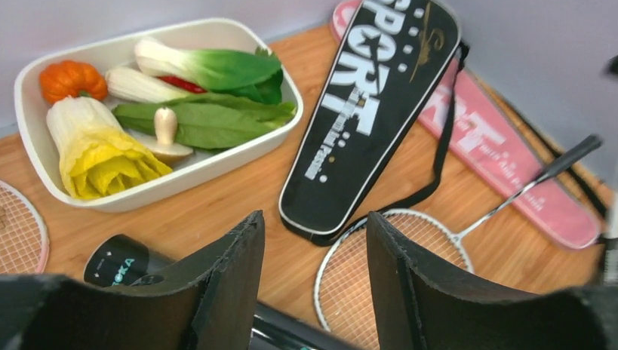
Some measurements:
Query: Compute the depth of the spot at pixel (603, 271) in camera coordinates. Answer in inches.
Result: 20.4 in.
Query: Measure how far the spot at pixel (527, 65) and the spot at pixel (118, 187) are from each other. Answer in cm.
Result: 81.6 cm.
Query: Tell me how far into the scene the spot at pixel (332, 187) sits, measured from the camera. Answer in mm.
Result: 511 mm.
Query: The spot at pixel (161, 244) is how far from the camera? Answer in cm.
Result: 44.7 cm.
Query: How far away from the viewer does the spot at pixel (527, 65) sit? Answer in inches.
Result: 27.5 in.
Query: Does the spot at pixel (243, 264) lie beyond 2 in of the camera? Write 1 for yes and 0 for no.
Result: 1
